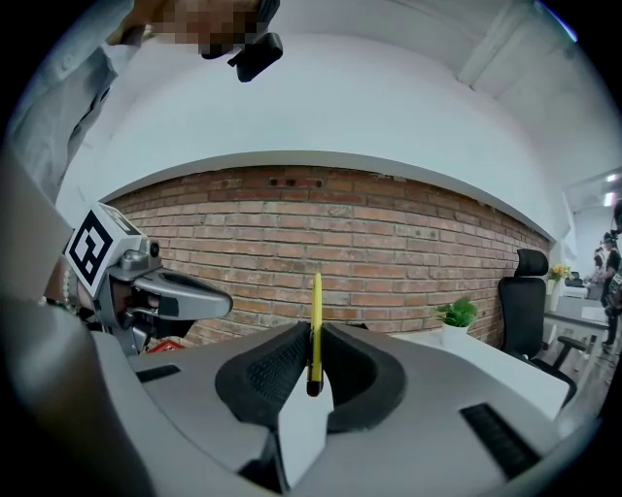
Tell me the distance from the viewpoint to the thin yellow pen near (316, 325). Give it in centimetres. 11.5
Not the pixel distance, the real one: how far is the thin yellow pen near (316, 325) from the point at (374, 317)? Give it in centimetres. 55.6
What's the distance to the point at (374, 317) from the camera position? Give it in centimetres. 55.7
